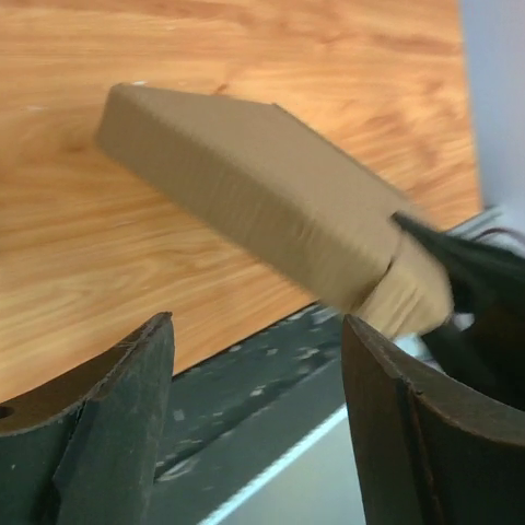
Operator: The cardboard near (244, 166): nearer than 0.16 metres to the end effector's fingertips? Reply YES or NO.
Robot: YES
